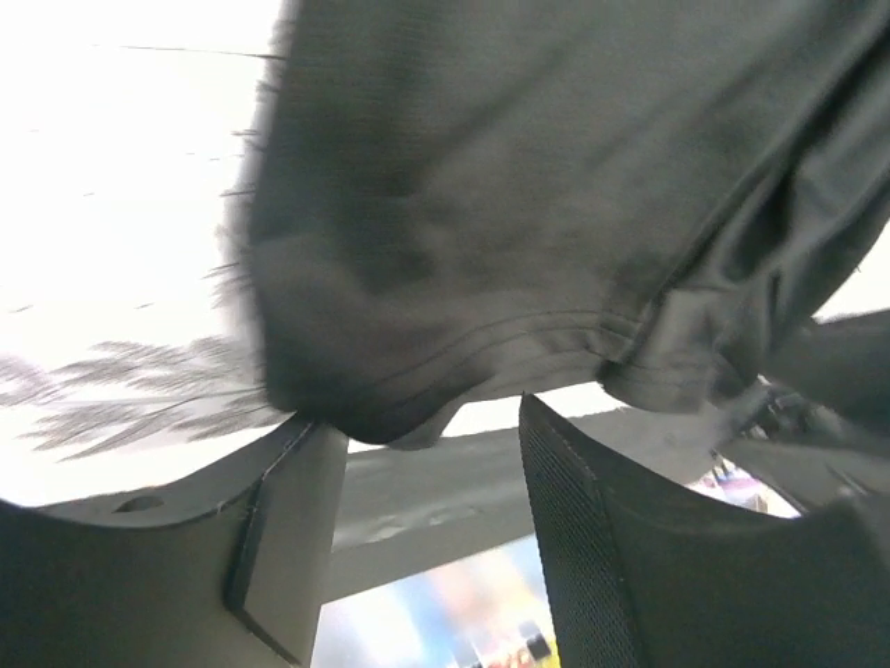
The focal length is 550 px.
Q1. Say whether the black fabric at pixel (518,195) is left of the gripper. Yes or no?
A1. No

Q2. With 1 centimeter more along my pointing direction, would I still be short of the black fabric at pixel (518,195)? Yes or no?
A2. Yes

